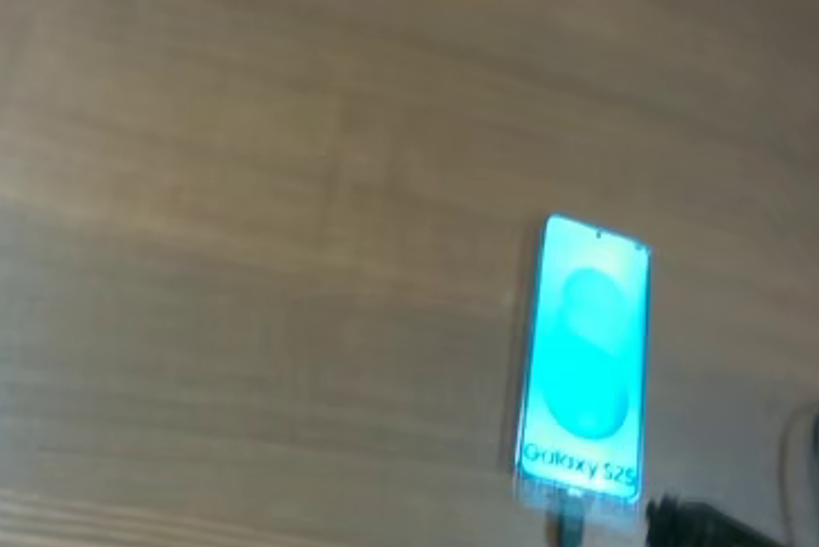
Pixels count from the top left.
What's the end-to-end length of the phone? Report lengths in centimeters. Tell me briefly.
Taking its longest dimension, the phone measures about 14.8 cm.
